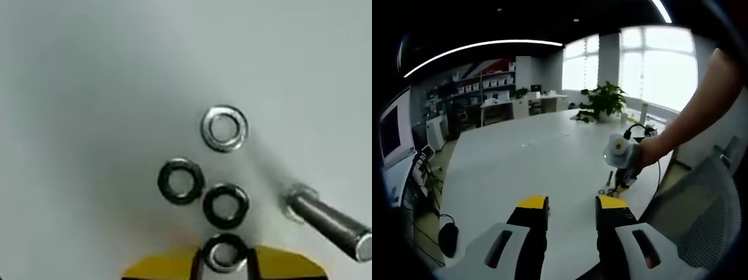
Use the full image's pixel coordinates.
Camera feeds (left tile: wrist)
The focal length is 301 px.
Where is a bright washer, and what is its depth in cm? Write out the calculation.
Pixel: (224, 128)
Edges: (224, 105), (224, 152)
Size in pixels = 152 - 105 = 47 px
Actual size ~ 1.9 cm
Depth = focal length * actual size / size in pixels = 301 * 1.9 / 47 = 12.2 cm
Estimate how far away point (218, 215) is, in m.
0.12
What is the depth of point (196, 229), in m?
0.12
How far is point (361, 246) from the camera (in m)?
0.06
